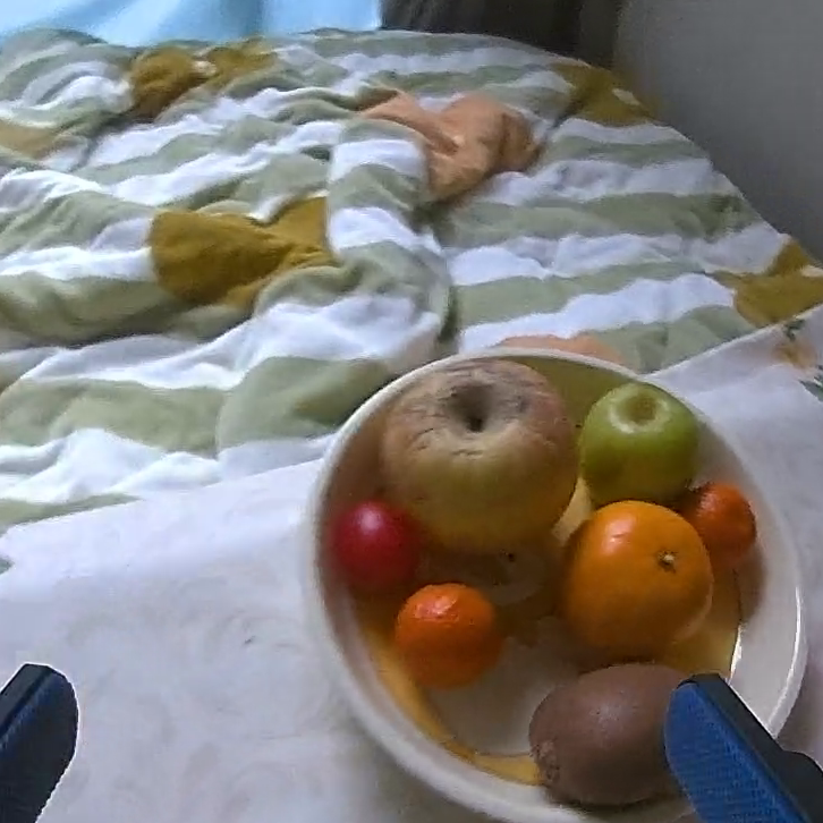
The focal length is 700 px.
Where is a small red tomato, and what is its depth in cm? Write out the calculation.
Location: (375, 540)
Endpoints: (366, 502), (388, 590)
Span in the image = √((388 − 366)² + (590 − 502)²) = 91 px
Physical span ≈ 3.2 cm
Distance = focal length × physical span / span in the image = 700 × 3.2 / 91 = 24.6 cm
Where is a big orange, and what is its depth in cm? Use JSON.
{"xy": [639, 570], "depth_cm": 21.7}
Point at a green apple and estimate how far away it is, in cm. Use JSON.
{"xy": [639, 438], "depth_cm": 25.4}
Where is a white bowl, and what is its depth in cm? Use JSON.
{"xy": [772, 642], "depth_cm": 23.6}
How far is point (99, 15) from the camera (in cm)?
102.6
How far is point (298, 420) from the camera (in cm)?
47.9
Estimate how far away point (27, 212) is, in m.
0.632
